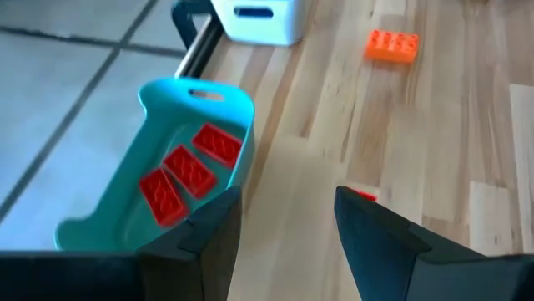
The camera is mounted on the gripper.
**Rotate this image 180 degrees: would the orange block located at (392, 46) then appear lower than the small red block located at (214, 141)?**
yes

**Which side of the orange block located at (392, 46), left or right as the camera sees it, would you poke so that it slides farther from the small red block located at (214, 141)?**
left

